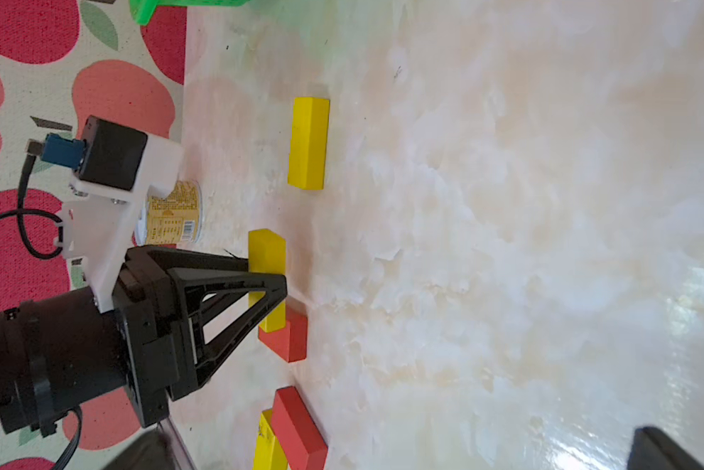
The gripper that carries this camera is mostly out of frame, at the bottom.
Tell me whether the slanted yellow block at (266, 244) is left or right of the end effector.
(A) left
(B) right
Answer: (A)
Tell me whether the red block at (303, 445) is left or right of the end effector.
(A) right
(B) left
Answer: (B)
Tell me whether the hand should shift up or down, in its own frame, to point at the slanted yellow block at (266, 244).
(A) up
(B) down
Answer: (B)
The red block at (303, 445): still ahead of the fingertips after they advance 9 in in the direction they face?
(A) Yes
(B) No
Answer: (B)
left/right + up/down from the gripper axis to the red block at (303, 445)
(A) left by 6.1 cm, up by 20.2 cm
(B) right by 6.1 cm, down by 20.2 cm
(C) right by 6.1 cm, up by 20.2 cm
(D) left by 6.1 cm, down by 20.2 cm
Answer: (D)
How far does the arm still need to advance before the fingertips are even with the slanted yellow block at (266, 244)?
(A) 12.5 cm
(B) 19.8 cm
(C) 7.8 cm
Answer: (B)
